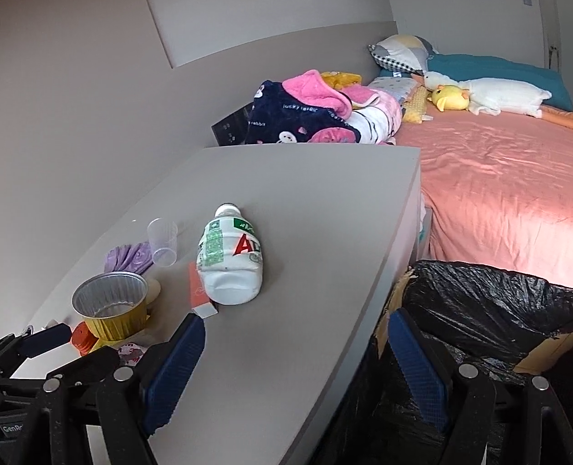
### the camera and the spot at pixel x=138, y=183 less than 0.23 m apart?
no

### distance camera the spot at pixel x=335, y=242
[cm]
28.4

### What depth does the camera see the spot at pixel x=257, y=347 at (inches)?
8.5

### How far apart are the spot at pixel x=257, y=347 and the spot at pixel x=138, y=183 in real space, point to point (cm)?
46.3

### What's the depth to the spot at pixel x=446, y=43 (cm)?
191.2

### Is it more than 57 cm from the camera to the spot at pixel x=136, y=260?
no

